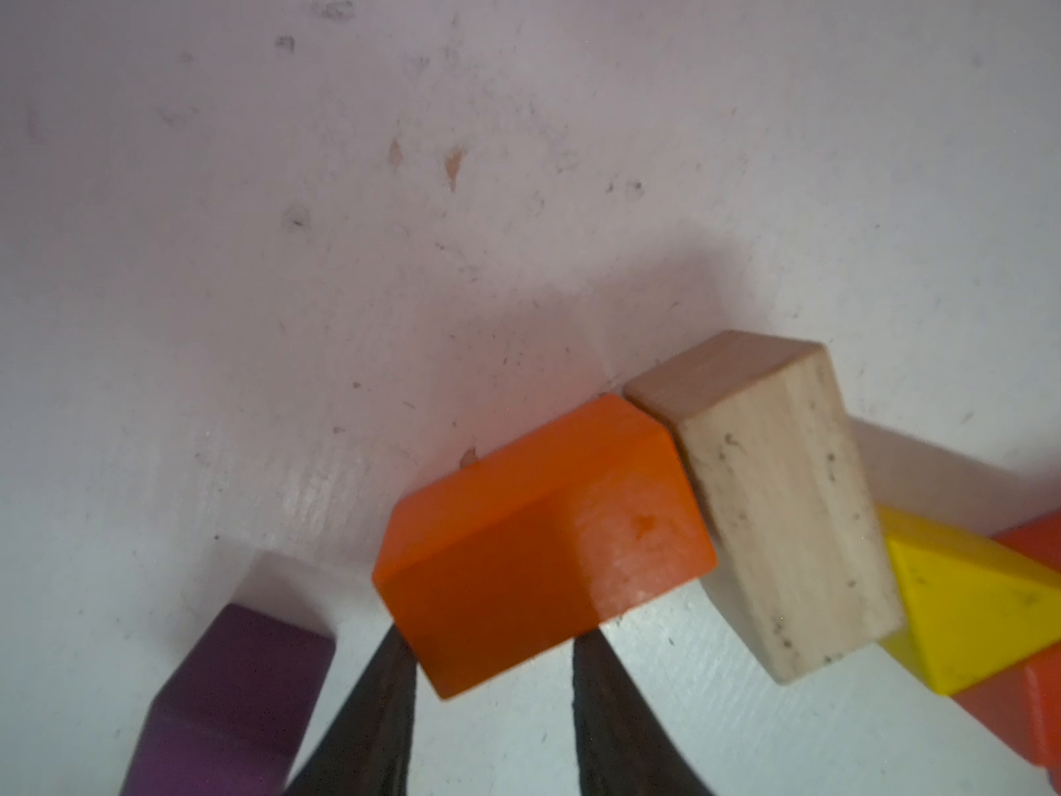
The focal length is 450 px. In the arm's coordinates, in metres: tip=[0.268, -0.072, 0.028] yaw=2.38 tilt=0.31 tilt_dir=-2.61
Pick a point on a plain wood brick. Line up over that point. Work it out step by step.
Plain wood brick: pixel (781, 511)
Where the gripper would land: (488, 643)
Offset right in the picture ≈ 0.053 m
Offset up in the picture ≈ 0.031 m
Picture right, in the arm's axes = (cos(yaw), sin(yaw)) = (cos(2.38), sin(2.38)) = (-0.724, 0.690)
Picture up, in the arm's axes = (-sin(yaw), cos(yaw)) = (-0.690, -0.724)
Move = offset right × picture right + offset up × picture up = 0.053 × (-0.724, 0.690) + 0.031 × (-0.690, -0.724) = (-0.060, 0.014) m
Goal = tip + move = (0.268, -0.072) + (-0.060, 0.014) = (0.208, -0.058) m
Length of the move = √((-0.060)² + 0.014²) = 0.062 m
Lined up before moving (within 0.02 m)? 0.062 ≥ 0.02, so no
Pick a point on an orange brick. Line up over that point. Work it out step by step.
Orange brick: pixel (539, 536)
Where the gripper would land: (488, 643)
Offset right in the picture ≈ 0.008 m
Offset up in the picture ≈ 0.027 m
Picture right, in the arm's axes = (cos(yaw), sin(yaw)) = (cos(2.38), sin(2.38)) = (-0.724, 0.690)
Picture up, in the arm's axes = (-sin(yaw), cos(yaw)) = (-0.690, -0.724)
Move = offset right × picture right + offset up × picture up = 0.008 × (-0.724, 0.690) + 0.027 × (-0.690, -0.724) = (-0.024, -0.014) m
Goal = tip + move = (0.268, -0.072) + (-0.024, -0.014) = (0.244, -0.086) m
Length of the move = √((-0.024)² + (-0.014)²) = 0.028 m
Lined up before moving (within 0.02 m)? 0.028 ≥ 0.02, so no
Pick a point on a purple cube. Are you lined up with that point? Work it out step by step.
Purple cube: pixel (243, 682)
Where the gripper would land: (488, 643)
Offset right in the picture ≈ -0.052 m
Offset up in the picture ≈ -0.008 m
Picture right, in the arm's axes = (cos(yaw), sin(yaw)) = (cos(2.38), sin(2.38)) = (-0.724, 0.690)
Picture up, in the arm's axes = (-sin(yaw), cos(yaw)) = (-0.690, -0.724)
Move = offset right × picture right + offset up × picture up = -0.052 × (-0.724, 0.690) + (-0.008) × (-0.690, -0.724) = (0.043, -0.030) m
Goal = tip + move = (0.268, -0.072) + (0.043, -0.030) = (0.311, -0.102) m
Length of the move = √(0.043² + (-0.030)²) = 0.052 m
Lined up (within 0.02 m)? 0.052 ≥ 0.02, so no
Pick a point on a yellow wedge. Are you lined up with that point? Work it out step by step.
Yellow wedge: pixel (981, 613)
Where the gripper would land: (488, 643)
Offset right in the picture ≈ 0.099 m
Offset up in the picture ≈ 0.008 m
Picture right, in the arm's axes = (cos(yaw), sin(yaw)) = (cos(2.38), sin(2.38)) = (-0.724, 0.690)
Picture up, in the arm's axes = (-sin(yaw), cos(yaw)) = (-0.690, -0.724)
Move = offset right × picture right + offset up × picture up = 0.099 × (-0.724, 0.690) + 0.008 × (-0.690, -0.724) = (-0.077, 0.063) m
Goal = tip + move = (0.268, -0.072) + (-0.077, 0.063) = (0.191, -0.009) m
Length of the move = √((-0.077)² + 0.063²) = 0.099 m
Lined up (within 0.02 m)? 0.099 ≥ 0.02, so no
